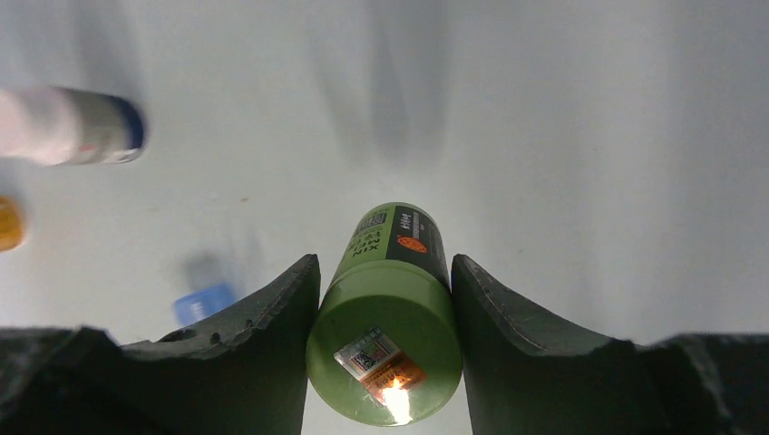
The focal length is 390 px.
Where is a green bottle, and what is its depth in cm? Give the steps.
Pixel: (383, 343)
Endpoints: (313, 327), (451, 305)
Size in the image = √((451 - 313)² + (327 - 305)²) = 140 px
True size ≈ 4.1 cm
Distance = focal length × true size / size in the image = 390 × 4.1 / 140 = 11.4 cm
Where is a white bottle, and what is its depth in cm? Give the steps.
Pixel: (65, 126)
Endpoints: (72, 90), (72, 163)
Size in the image = 163 - 90 = 73 px
True size ≈ 4.6 cm
Distance = focal length × true size / size in the image = 390 × 4.6 / 73 = 24.6 cm
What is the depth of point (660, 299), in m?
0.257
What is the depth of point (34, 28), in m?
0.304
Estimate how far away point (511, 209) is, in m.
0.264
